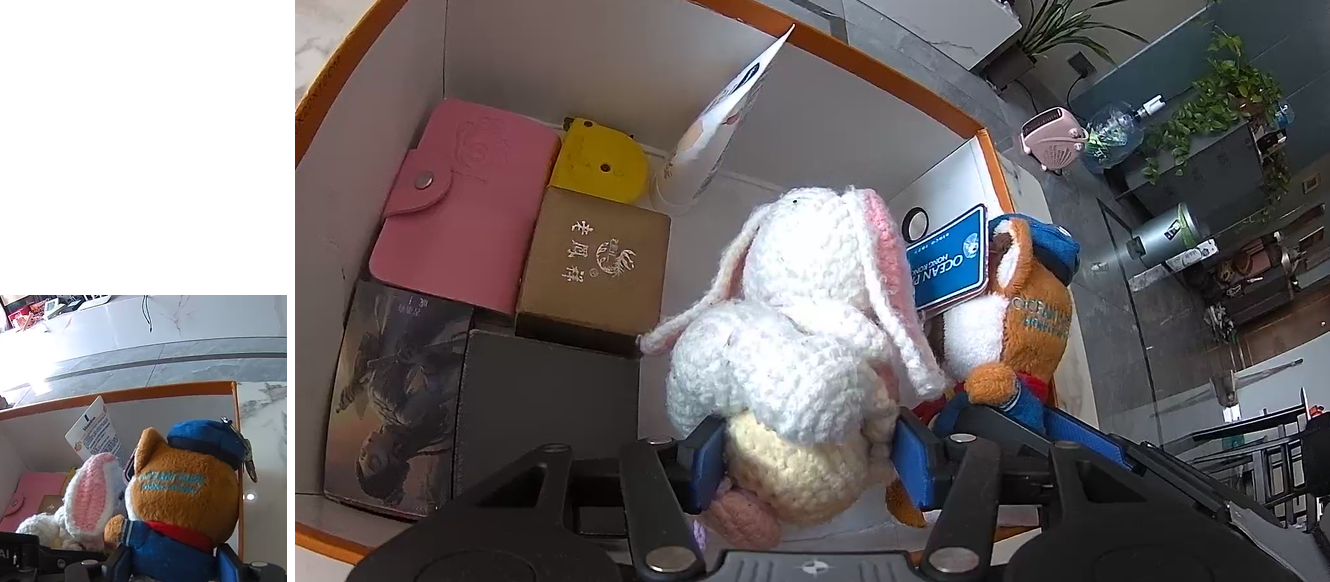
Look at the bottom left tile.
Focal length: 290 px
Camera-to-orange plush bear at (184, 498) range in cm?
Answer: 12.4 cm
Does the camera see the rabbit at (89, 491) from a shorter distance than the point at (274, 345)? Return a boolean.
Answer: true
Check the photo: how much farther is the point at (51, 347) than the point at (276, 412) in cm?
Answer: 141.1 cm
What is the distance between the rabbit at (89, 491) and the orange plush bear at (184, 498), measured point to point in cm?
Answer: 7.2 cm
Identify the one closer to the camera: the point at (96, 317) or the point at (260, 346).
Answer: the point at (260, 346)
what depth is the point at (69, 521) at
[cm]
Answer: 16.9 cm
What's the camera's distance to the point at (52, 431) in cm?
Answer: 34.1 cm
